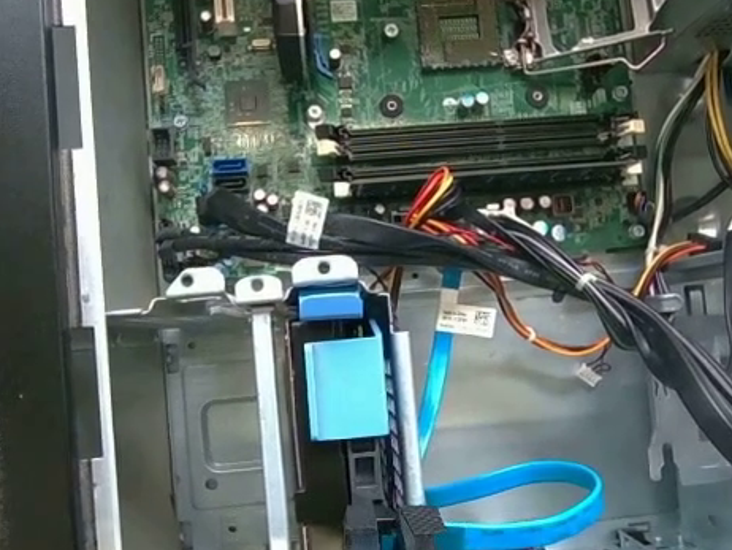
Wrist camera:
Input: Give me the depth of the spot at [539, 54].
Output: Around 32.2 cm
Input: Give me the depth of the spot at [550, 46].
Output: Around 32.0 cm
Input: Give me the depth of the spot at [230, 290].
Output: Around 31.0 cm
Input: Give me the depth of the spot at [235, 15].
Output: Around 31.2 cm
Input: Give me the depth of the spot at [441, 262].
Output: Around 24.9 cm
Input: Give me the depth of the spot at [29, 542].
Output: Around 13.9 cm
